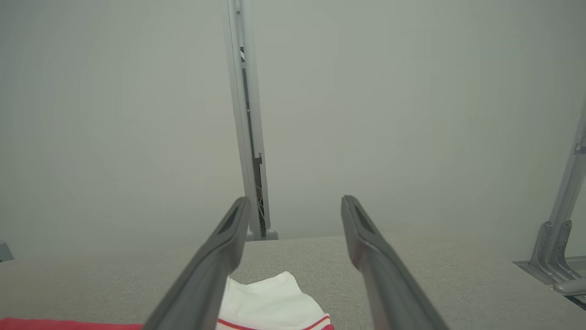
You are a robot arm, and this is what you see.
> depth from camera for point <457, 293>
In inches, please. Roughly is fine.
~12 inches
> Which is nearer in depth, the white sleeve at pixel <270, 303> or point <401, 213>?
the white sleeve at pixel <270, 303>
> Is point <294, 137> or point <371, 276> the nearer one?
point <371, 276>
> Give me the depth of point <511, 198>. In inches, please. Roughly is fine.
~27 inches
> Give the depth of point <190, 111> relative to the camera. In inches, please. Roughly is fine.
~26 inches
